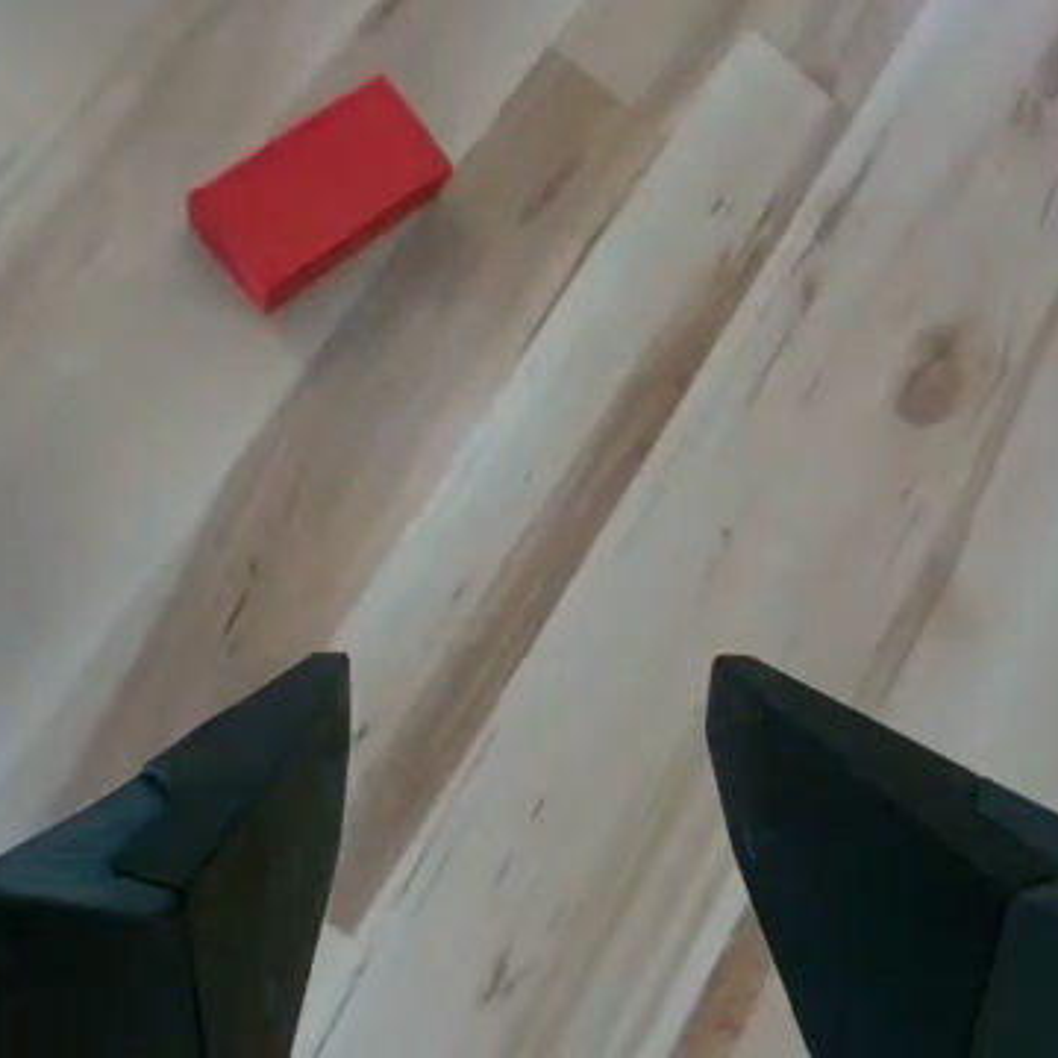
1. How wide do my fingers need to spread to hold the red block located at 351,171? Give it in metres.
About 0.033 metres, judging by the image.
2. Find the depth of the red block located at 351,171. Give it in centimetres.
23.7 centimetres from the camera.
